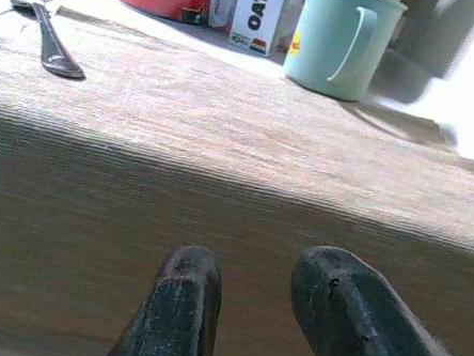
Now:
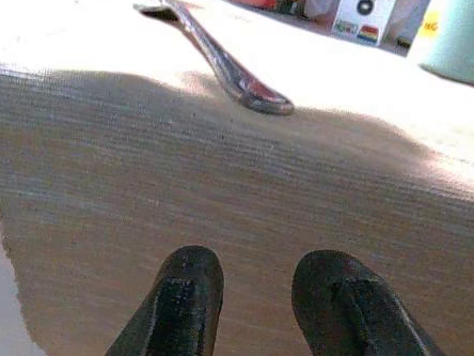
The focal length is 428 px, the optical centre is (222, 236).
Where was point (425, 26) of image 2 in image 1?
[292, 45]
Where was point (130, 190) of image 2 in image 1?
[14, 175]
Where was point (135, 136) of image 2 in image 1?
[14, 137]
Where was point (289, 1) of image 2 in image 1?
[193, 13]
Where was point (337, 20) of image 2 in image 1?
[233, 33]
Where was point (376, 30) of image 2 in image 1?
[264, 43]
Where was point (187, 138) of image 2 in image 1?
[51, 139]
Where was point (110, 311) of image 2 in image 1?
[9, 267]
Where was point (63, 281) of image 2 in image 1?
out of view
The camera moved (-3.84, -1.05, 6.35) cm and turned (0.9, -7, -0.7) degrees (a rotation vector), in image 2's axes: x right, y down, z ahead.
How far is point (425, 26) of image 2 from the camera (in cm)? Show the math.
Match in image 1: (292, 45)
Lens distortion: small
Without the rotation = (292, 45) rotated by (-0.9, 7, 0.7) degrees = (349, 49)
Disparity in x = 349 - 425 = -76 px
Pixels from centre = 349 - 222 = 127 px
Depth = (focal length * move right - pixels from centre * move ahead) / disparity = (428 * (-3.84) - 127 * 6.35) / (-76) = (-1643.52 - 806.45) / (-76) = -2449.97 / (-76) = 32.2 cm
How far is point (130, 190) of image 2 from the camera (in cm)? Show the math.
Match in image 1: (14, 175)
Lens distortion: small
Without the rotation = (14, 175) rotated by (-0.9, 7, 0.7) degrees = (76, 183)
Disparity in x = 76 - 130 = -54 px
Pixels from centre = 76 - 222 = -146 px
Depth = (focal length * move right - pixels from centre * move ahead) / disparity = (428 * (-3.84) - (-146) * 6.35) / (-54) = (-1643.52 - (-927.1)) / (-54) = -716.42 / (-54) = 13.3 cm
